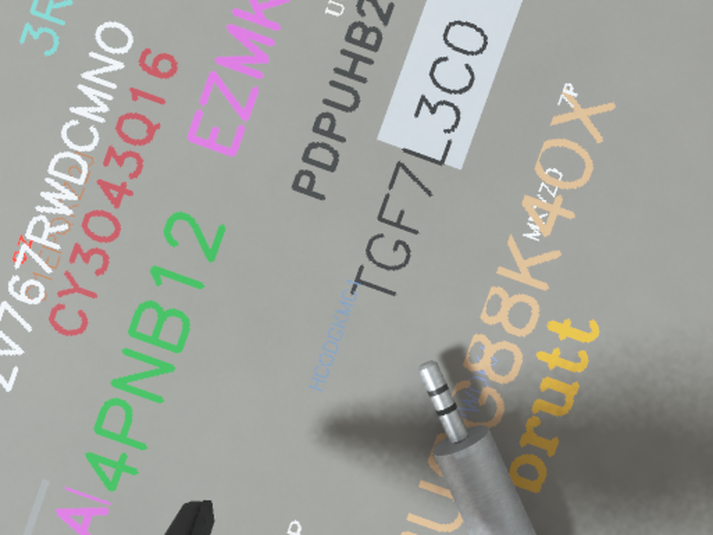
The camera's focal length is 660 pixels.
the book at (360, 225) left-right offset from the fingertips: 1.8 centimeters left
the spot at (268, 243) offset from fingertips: 3.4 centimeters left, 2.8 centimeters up and 3.3 centimeters forward
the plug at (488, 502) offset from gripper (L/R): 0.2 centimeters right
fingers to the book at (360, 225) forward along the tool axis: 3.4 centimeters
